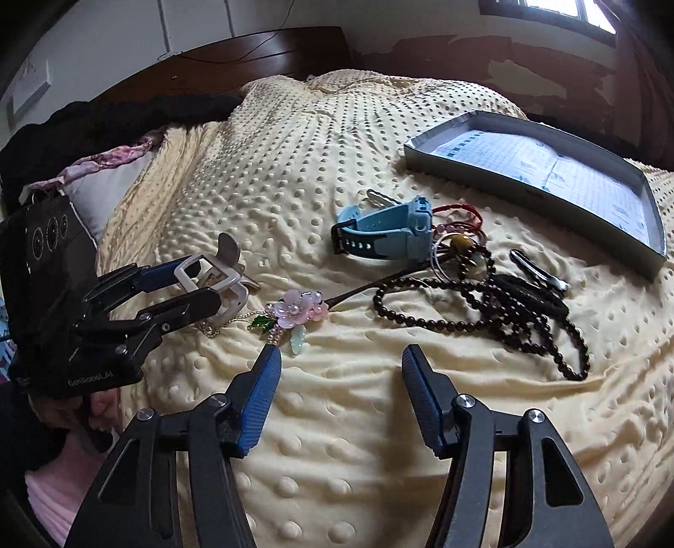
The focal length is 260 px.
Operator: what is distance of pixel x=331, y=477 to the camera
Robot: 8.2 cm
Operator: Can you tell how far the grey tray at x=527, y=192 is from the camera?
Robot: 19.0 cm
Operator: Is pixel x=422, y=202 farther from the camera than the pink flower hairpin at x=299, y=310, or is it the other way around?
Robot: pixel x=422, y=202
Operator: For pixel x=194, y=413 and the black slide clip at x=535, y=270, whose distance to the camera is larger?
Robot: the black slide clip at x=535, y=270
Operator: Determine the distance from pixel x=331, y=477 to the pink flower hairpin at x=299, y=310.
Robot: 9.7 cm
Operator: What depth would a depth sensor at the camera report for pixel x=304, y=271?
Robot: 18.8 cm
